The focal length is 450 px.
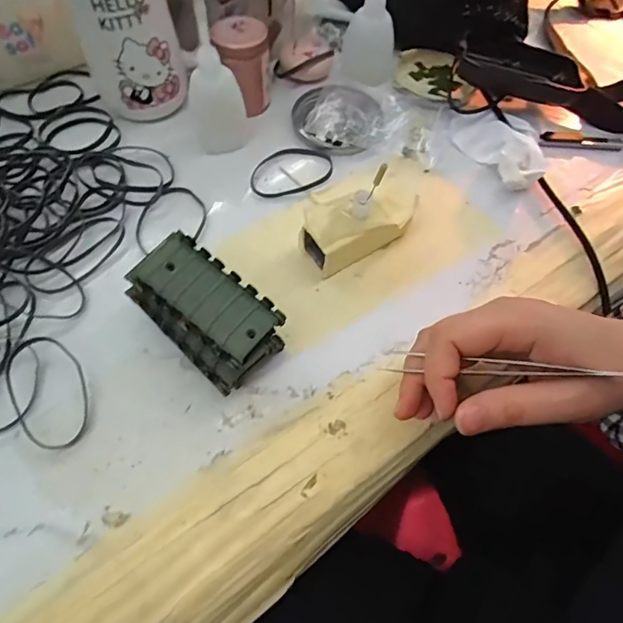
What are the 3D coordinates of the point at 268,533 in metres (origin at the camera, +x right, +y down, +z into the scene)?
(-0.023, 0.120, 0.246)

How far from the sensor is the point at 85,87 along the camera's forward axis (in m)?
0.42

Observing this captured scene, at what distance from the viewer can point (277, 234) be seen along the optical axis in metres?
0.35

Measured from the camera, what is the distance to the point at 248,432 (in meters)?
0.28

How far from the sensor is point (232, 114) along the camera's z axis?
36.5cm

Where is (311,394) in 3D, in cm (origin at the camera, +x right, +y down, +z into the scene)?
(0.0, 5.3, 28.9)

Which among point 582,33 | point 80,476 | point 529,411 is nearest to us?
point 529,411

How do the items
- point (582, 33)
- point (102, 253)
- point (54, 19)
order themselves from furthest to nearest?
point (582, 33), point (54, 19), point (102, 253)

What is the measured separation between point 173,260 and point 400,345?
0.511 feet

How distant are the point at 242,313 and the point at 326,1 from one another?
0.37 metres

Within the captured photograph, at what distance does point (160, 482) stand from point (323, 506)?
0.311ft

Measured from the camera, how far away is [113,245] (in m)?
0.34

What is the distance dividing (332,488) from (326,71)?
0.37 meters

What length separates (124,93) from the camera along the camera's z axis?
369mm

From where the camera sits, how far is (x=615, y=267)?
34.1cm

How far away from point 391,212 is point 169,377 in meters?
0.19

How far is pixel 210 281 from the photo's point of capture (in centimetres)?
26.9

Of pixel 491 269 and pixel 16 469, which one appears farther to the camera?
pixel 491 269

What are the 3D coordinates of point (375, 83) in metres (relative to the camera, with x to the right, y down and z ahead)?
(0.060, -0.214, 0.427)

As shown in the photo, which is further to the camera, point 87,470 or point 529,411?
point 87,470

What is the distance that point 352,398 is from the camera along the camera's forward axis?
0.29 m

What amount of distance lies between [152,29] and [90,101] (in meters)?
0.10

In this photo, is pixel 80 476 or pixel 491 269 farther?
pixel 491 269
